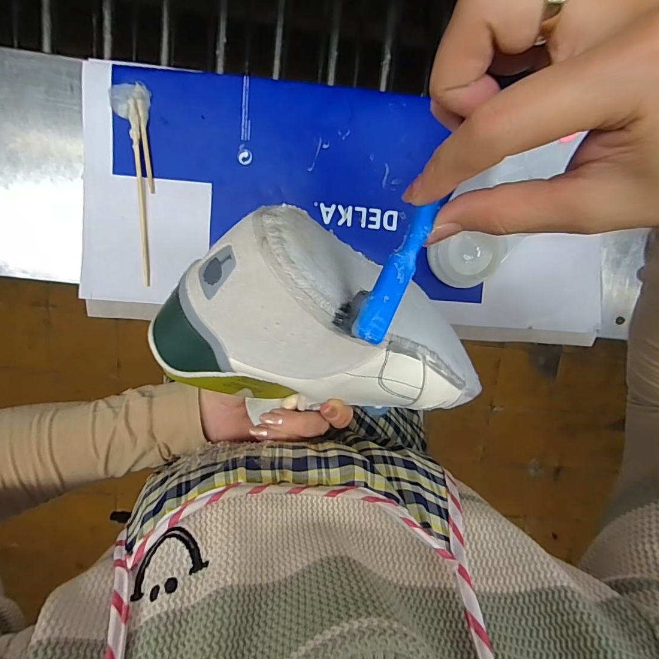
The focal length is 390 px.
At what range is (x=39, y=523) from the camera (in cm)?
49.4

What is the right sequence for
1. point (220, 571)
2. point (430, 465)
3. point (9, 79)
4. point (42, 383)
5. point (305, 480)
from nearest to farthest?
point (220, 571)
point (305, 480)
point (430, 465)
point (9, 79)
point (42, 383)

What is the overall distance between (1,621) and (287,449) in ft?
0.513

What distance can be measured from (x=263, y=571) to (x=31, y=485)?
0.618 ft

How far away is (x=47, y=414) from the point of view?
0.278 meters

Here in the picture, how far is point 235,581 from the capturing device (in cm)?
17.9

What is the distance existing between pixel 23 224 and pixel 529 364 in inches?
54.51

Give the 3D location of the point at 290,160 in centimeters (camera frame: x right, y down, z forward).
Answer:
(-4.3, -18.5, 42.0)

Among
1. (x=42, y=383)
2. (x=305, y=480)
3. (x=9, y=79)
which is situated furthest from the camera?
(x=42, y=383)

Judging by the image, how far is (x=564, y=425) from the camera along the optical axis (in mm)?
1379

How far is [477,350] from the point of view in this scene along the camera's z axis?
50.11 inches

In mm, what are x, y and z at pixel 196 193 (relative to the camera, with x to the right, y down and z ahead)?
(-147, -150, 420)

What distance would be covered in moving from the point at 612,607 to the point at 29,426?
0.357 m

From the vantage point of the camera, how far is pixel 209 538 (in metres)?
0.196

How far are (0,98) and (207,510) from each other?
47.9 centimetres

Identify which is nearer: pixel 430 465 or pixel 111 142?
pixel 430 465

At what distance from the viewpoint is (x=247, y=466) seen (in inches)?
8.90

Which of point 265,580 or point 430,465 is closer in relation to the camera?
point 265,580

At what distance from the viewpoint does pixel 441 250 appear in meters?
0.426

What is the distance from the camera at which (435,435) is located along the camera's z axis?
1315mm

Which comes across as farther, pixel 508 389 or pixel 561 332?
pixel 508 389

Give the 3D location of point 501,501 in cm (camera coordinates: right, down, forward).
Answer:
(61.9, 61.6, 139.9)

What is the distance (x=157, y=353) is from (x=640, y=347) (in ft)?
0.987
